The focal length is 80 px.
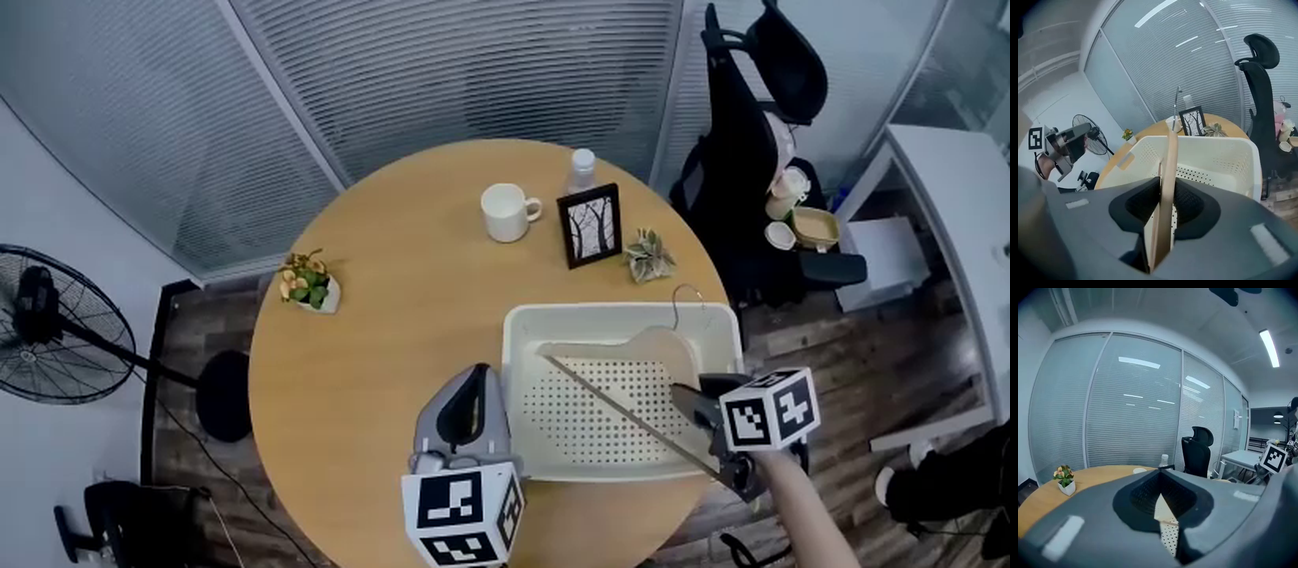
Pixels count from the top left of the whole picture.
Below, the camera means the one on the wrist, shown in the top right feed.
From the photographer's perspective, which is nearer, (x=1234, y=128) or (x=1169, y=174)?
(x=1169, y=174)

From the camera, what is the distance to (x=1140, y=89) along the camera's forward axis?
94.4 cm

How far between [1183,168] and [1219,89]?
74.1cm

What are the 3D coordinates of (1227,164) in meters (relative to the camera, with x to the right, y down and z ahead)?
(0.175, 0.066, 0.165)

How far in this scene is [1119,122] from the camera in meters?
1.745

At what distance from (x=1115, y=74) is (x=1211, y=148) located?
1.423 m

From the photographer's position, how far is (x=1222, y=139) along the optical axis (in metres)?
0.137

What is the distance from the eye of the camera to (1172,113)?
3.184ft

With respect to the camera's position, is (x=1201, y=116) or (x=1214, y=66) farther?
(x=1214, y=66)

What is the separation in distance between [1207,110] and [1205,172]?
2.378ft

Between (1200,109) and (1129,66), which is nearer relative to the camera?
(1200,109)

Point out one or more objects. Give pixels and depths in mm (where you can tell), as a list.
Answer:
- basket (1214, 141): 155 mm
- hanger (1170, 164)

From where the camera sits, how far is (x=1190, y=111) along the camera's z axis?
0.354 m

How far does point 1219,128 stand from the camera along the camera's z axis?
0.873 ft

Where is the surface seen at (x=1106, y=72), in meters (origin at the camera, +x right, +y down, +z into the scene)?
(-0.819, -1.020, 0.974)

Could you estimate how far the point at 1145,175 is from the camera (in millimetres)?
346

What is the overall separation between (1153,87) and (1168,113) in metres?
0.366

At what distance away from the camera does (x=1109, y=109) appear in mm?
1610
